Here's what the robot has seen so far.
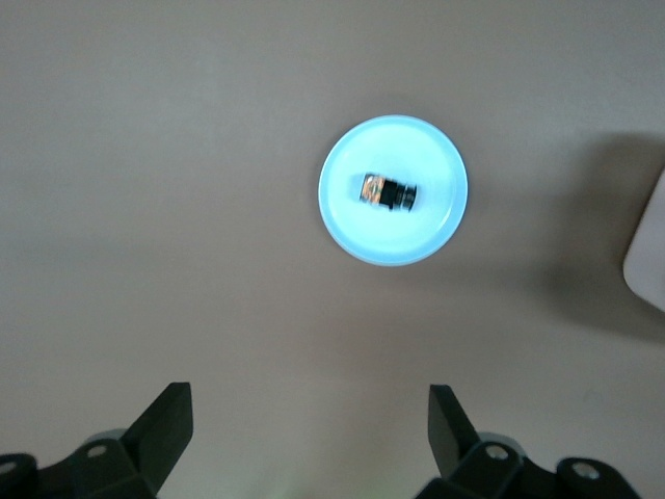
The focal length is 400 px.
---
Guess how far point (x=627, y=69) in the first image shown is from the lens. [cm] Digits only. 47.2
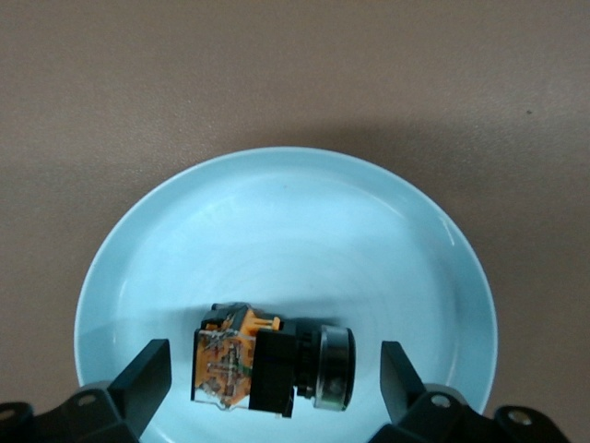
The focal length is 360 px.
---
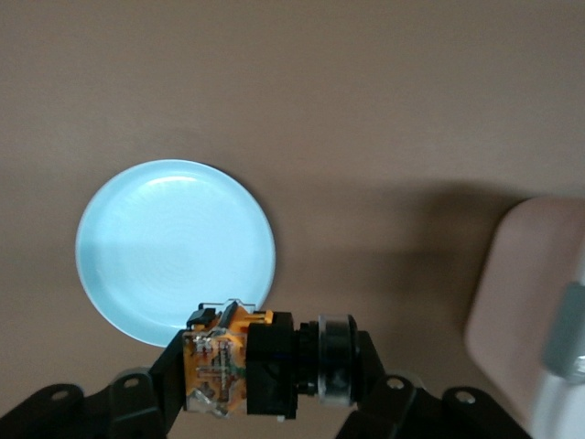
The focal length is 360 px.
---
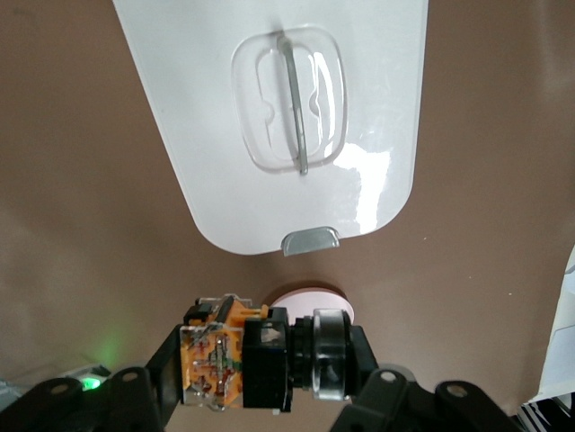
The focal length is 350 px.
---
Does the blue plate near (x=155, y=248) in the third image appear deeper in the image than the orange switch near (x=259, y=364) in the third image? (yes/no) Yes.
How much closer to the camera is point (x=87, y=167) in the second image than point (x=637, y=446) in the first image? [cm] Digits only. 43.6
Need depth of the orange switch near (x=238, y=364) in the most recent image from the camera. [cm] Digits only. 13.1
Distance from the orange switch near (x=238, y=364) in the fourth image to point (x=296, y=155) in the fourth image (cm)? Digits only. 23.6
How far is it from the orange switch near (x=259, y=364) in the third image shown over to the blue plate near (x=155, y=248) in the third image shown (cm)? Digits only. 25.3
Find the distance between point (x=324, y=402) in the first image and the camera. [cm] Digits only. 60.8
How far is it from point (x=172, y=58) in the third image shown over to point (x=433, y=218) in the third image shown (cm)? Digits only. 30.3
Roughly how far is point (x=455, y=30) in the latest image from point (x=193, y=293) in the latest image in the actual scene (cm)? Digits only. 57.4
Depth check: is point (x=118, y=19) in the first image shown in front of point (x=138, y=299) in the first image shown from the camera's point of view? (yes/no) Yes.
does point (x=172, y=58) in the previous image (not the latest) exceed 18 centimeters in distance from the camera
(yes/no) Yes.
